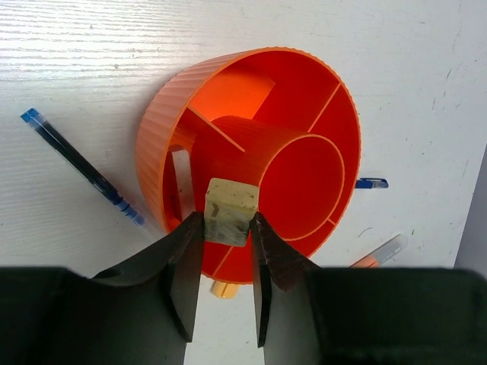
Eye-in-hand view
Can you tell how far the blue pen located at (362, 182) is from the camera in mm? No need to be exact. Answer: about 370 millimeters
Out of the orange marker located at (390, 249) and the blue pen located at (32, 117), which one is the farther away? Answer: the orange marker
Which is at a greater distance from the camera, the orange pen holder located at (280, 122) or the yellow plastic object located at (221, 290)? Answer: the yellow plastic object
